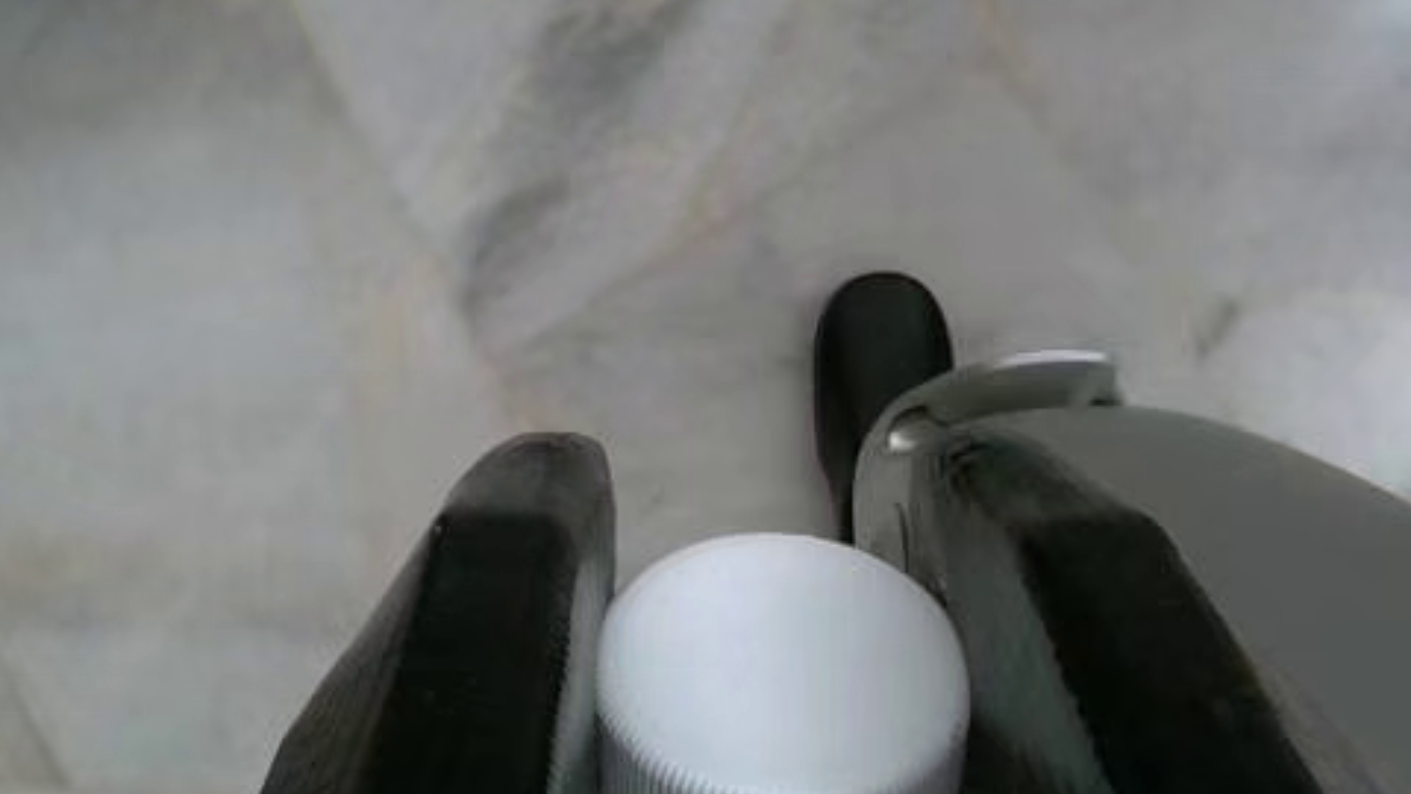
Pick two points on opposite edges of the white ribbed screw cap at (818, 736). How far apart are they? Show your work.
Actual size ≈ 2.5 cm
Edge pixels: (604, 736), (962, 736)
Size in pixels = 962 - 604 = 358 px
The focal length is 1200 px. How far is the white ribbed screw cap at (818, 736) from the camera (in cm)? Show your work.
Distance from the camera = focal length · actual size / size in pixels = 1200 · 2.5 / 358 = 8.4 cm
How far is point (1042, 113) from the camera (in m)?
0.61
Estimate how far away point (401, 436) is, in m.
0.65
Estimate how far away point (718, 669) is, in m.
0.09
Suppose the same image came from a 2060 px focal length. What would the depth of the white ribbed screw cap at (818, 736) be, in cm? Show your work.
Distance from the camera = focal length · actual size / size in pixels = 2060 · 2.5 / 358 = 14.4 cm
